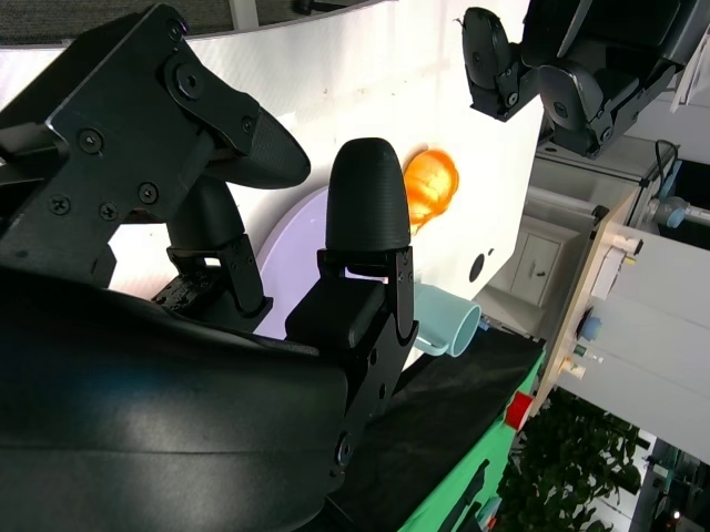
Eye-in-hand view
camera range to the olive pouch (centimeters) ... not in this picture
